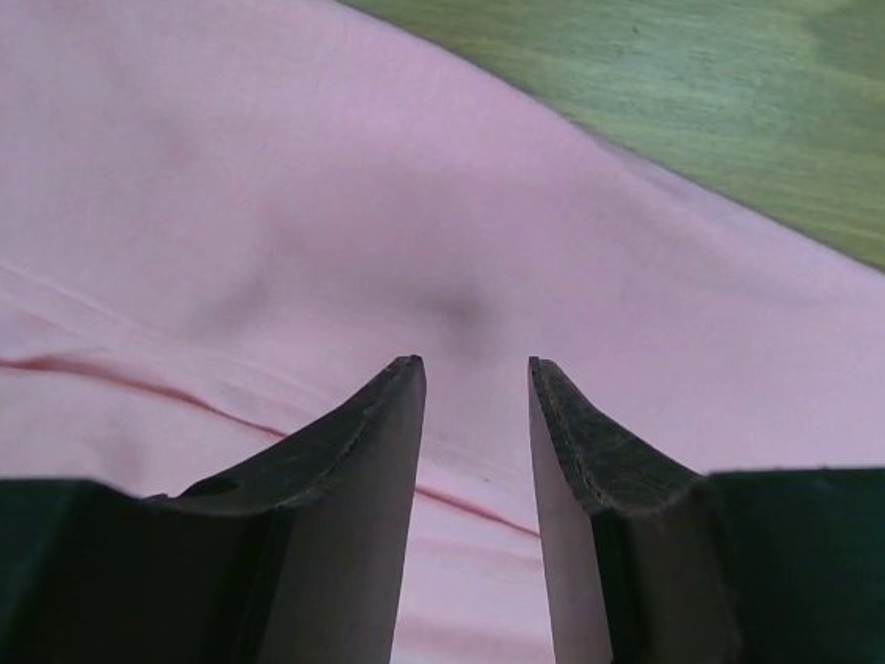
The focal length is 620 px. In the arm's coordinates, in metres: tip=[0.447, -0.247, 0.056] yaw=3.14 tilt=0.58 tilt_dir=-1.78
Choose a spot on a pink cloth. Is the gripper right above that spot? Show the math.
Pink cloth: pixel (262, 195)
Going straight down, the gripper lands at: (464, 324)
Error right in the image: about -0.052 m
Error up in the image: about 0.040 m
Image right, in the arm's axes = (cos(yaw), sin(yaw)) = (cos(3.14), sin(3.14)) = (-1.000, 0.002)
Image up, in the arm's axes = (-sin(yaw), cos(yaw)) = (-0.002, -1.000)
Move = error right * image right + error up * image up = -0.052 * (-1.000, 0.002) + 0.040 * (-0.002, -1.000) = (0.052, -0.040) m
New position = tip + move = (0.447, -0.247) + (0.052, -0.040) = (0.499, -0.287) m
Distance to move = sqrt(0.052^2 + (-0.040)^2) = 0.066 m
Lined up (within 0.02 m)? 0.066 >= 0.02, so no
